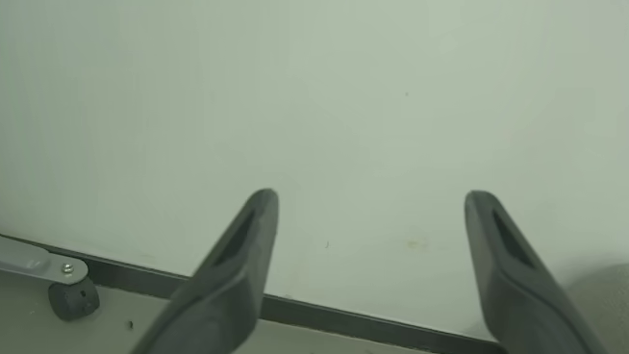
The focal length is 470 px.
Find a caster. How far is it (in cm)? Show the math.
Location: (73, 298)
Endpoints: (51, 304), (97, 293)
Span in pixels = sqrt((97 - 51)^2 + (304 - 293)^2) = 47 px
Real span: about 6.0 cm
Distance from the camera = focal length * real span / span in pixels = 470 * 6.0 / 47 = 60.0 cm
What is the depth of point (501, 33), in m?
0.54
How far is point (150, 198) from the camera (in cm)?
62.4
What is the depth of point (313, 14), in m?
0.52
